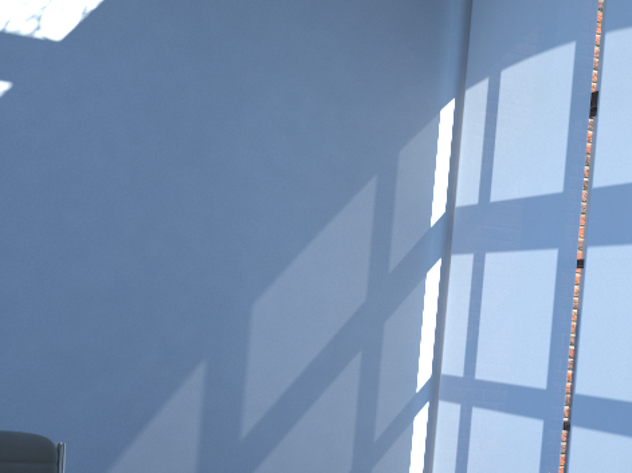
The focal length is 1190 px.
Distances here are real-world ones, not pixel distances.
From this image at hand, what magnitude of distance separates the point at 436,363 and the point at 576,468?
1491 mm

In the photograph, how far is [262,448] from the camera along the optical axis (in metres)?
5.85

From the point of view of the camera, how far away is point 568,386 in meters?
5.95

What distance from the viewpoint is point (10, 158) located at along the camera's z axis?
5516 millimetres

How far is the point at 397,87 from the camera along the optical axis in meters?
6.18

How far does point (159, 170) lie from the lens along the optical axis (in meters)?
5.74

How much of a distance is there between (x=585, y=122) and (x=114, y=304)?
2.31 m

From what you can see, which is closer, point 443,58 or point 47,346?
point 47,346

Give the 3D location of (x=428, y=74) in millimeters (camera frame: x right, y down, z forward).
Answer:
(591, -844, 6248)

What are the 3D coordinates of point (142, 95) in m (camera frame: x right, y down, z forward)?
(-0.80, -0.65, 5.73)

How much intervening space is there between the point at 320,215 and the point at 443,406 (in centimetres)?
116

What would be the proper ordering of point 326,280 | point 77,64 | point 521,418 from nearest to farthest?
point 521,418 < point 77,64 < point 326,280

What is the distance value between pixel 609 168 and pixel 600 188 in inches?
3.8

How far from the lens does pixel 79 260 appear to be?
18.4 ft

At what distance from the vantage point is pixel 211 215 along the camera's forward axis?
19.1 ft

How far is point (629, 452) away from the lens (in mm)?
4463

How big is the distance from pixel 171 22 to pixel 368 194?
1271 millimetres

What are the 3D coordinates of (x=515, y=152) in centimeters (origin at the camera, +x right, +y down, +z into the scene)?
(95, -40, 561)

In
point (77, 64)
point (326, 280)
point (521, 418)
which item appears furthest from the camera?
point (326, 280)

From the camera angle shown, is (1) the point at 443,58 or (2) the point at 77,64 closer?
(2) the point at 77,64

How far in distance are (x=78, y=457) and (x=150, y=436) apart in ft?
1.13

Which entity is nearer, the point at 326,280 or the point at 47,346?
the point at 47,346

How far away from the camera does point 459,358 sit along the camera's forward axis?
5909 mm
